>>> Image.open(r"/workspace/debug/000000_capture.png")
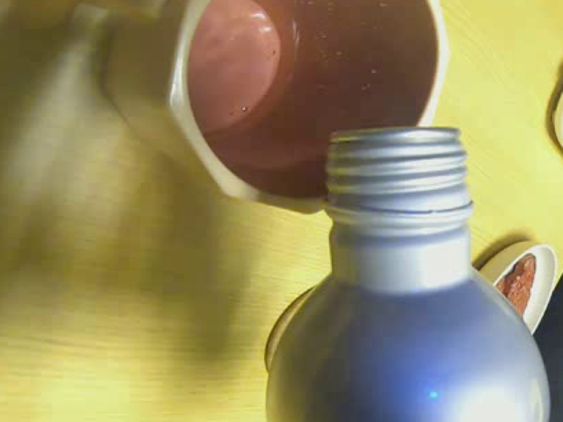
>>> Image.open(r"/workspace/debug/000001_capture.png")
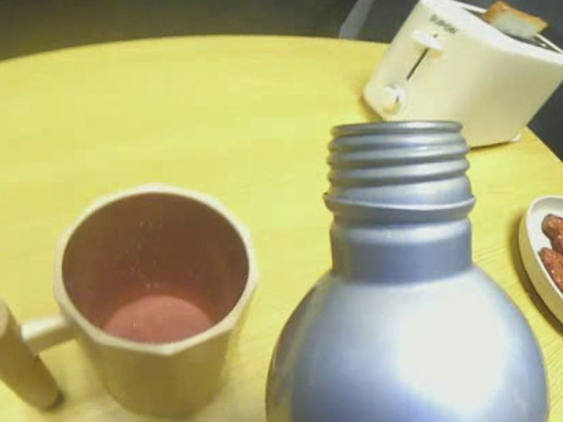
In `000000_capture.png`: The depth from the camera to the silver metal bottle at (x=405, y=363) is 71 mm.
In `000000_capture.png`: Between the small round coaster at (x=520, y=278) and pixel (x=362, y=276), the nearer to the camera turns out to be pixel (x=362, y=276).
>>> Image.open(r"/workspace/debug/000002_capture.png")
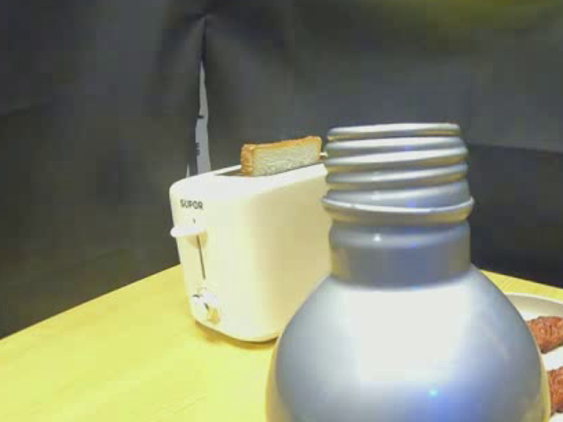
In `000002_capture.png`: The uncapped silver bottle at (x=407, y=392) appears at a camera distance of 67 mm.
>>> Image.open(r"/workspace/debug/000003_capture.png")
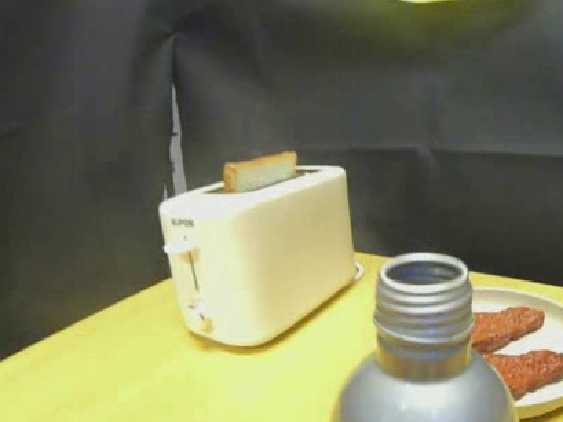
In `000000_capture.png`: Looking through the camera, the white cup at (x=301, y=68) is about 204 mm away.
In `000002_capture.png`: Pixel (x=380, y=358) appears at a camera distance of 72 mm.
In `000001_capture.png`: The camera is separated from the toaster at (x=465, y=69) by 386 mm.
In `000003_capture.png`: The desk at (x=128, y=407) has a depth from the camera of 370 mm.
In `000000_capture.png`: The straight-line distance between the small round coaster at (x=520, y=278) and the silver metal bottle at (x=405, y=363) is 447 mm.
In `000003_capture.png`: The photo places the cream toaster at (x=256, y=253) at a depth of 444 mm.
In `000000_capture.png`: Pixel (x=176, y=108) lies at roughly 117 mm from the camera.
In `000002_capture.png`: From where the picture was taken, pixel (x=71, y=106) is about 882 mm away.
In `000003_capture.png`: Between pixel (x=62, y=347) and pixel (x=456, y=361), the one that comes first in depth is pixel (x=456, y=361).
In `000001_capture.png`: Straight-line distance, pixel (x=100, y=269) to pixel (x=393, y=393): 198 mm.
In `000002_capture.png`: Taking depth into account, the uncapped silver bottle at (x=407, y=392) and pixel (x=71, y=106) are 1000 mm apart.
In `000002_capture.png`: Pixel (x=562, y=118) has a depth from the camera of 472 mm.
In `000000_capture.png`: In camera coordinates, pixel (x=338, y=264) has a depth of 87 mm.
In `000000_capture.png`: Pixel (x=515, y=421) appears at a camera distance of 68 mm.
